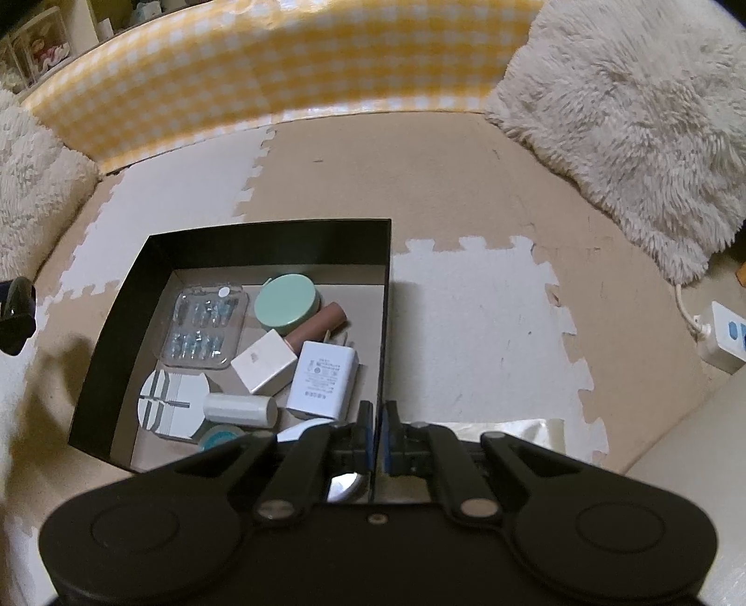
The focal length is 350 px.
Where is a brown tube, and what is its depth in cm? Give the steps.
Pixel: (330, 316)
Opposite edges: (290, 348), (341, 308)
Size in the image = √((341 - 290)² + (348 - 308)²) = 65 px
Real size ≈ 4.5 cm
Depth = focal length · real size / size in the image = 350 · 4.5 / 65 = 24.2 cm
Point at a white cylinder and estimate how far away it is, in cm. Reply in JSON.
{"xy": [250, 411], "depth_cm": 19.2}
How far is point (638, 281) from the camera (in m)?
0.263
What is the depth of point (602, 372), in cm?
22.2
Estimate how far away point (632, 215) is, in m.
0.274
